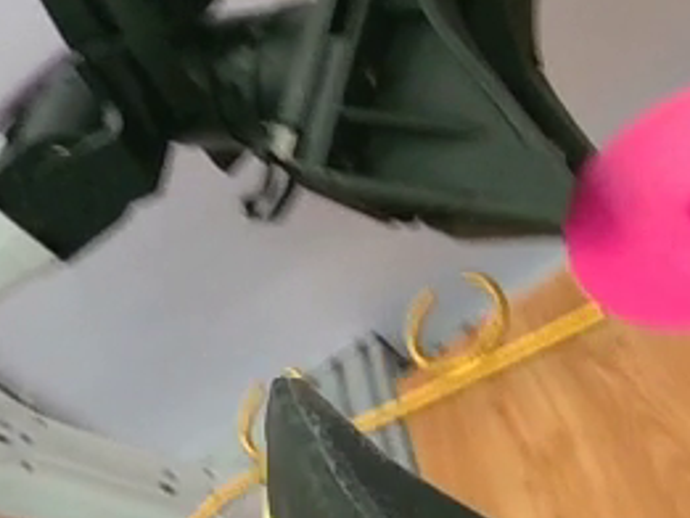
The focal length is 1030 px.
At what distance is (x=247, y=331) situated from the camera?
3.081 feet

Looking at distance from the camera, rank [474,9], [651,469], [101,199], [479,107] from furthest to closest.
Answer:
[651,469], [101,199], [474,9], [479,107]

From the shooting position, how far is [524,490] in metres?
0.733

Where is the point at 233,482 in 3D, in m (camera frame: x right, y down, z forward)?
(-0.071, 0.141, 0.646)

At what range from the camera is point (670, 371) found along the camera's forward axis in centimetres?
72.3

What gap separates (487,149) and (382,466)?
8.73 inches

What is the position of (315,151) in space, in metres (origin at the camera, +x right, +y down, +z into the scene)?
(-0.010, -0.035, 0.338)

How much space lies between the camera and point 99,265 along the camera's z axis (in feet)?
2.889

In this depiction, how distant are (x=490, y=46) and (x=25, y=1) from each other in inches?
19.27

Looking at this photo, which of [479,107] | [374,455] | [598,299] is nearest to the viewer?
[374,455]

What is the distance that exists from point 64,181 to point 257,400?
571mm

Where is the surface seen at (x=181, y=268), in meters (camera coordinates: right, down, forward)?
(-0.144, 0.008, 0.893)

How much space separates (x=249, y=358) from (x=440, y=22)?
26.02 inches

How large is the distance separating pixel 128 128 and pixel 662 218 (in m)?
0.217

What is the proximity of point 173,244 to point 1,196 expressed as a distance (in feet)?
1.443

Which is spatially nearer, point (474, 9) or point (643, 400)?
point (474, 9)

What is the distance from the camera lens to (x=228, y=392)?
0.974 meters

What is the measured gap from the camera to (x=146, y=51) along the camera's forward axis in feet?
1.290

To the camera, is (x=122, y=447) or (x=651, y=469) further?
(x=651, y=469)

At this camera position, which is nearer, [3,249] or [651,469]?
[3,249]

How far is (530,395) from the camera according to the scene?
0.790 m

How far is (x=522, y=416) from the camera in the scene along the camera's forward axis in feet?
2.557

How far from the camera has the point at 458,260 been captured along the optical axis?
3.044ft
